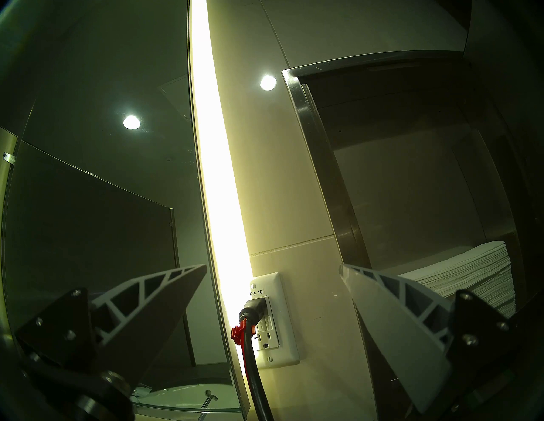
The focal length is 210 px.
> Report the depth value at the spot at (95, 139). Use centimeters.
140.0
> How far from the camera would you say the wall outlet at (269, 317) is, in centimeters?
26.0
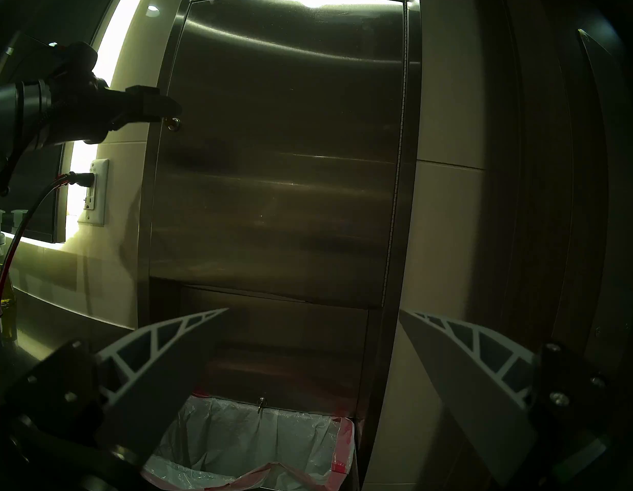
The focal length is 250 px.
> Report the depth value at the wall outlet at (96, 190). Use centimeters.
38.9
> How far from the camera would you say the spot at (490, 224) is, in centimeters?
38.7
